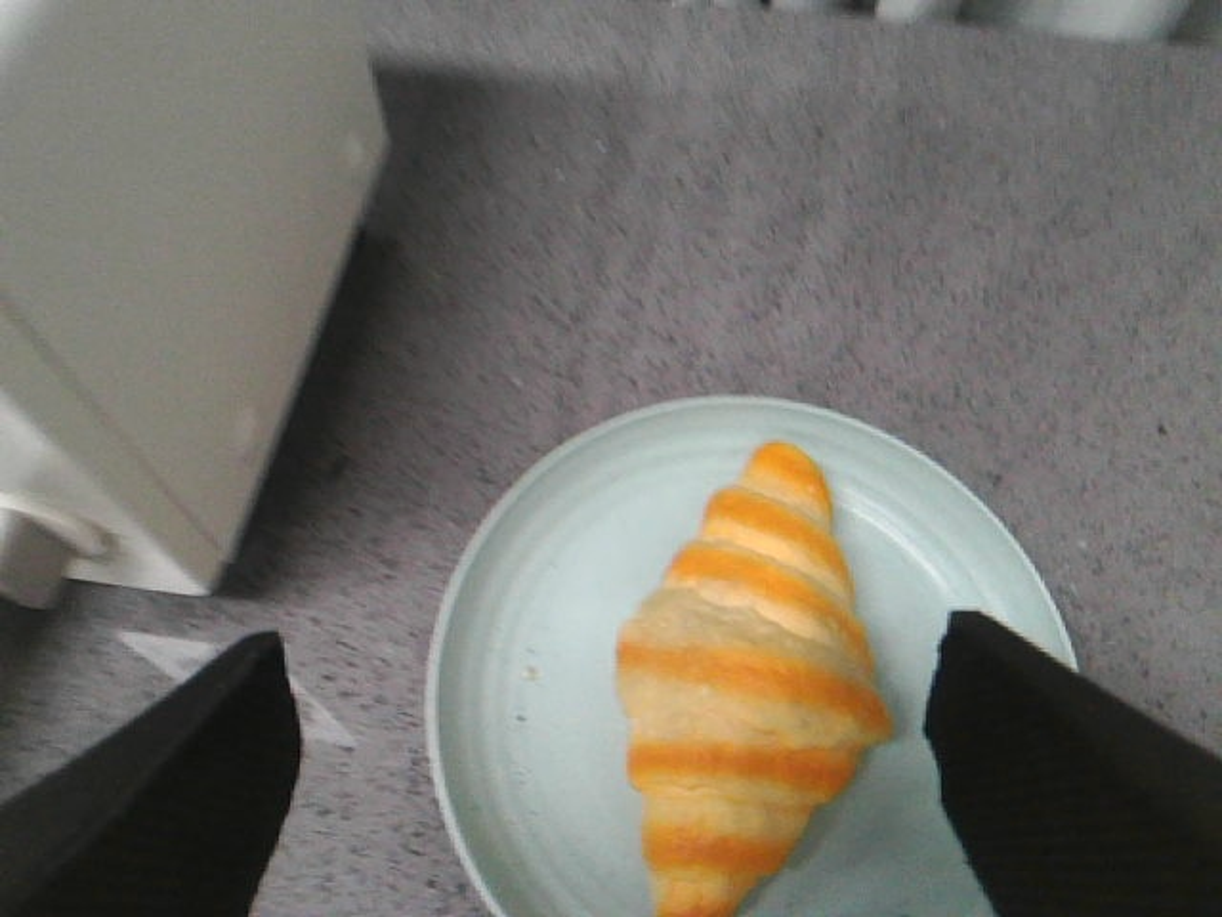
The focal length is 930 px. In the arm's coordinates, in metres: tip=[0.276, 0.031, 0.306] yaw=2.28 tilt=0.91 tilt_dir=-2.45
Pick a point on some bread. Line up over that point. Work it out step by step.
Bread: at (745, 663)
Going straight down, the gripper lands at: (617, 880)
Gap right in the image ≈ 0.037 m
Gap up in the image ≈ 0.048 m
Image right, in the arm's axes = (cos(yaw), sin(yaw)) = (cos(2.28), sin(2.28)) = (-0.651, 0.759)
Image up, in the arm's axes = (-sin(yaw), cos(yaw)) = (-0.759, -0.651)
Move = gap right * image right + gap up * image up = 0.037 * (-0.651, 0.759) + 0.048 * (-0.759, -0.651) = (-0.061, -0.003) m
Goal = tip + move = (0.276, 0.031) + (-0.061, -0.003) = (0.215, 0.028) m
Length of the move = sqrt((-0.061)^2 + (-0.003)^2) = 0.061 m
Lined up before moving (within 0.02 m)? 0.061 >= 0.02, so no
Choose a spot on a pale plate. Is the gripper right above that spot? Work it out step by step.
Pale plate: at (527, 736)
Going straight down, the gripper lands at: (617, 880)
Gap right in the image ≈ -0.027 m
Gap up in the image ≈ 0.042 m
Image right, in the arm's axes = (cos(yaw), sin(yaw)) = (cos(2.28), sin(2.28)) = (-0.651, 0.759)
Image up, in the arm's axes = (-sin(yaw), cos(yaw)) = (-0.759, -0.651)
Move = gap right * image right + gap up * image up = -0.027 * (-0.651, 0.759) + 0.042 * (-0.759, -0.651) = (-0.014, -0.048) m
Goal = tip + move = (0.276, 0.031) + (-0.014, -0.048) = (0.262, -0.017) m
Length of the move = sqrt((-0.014)^2 + (-0.048)^2) = 0.050 m
Lined up (within 0.02 m)? 0.050 >= 0.02, so no
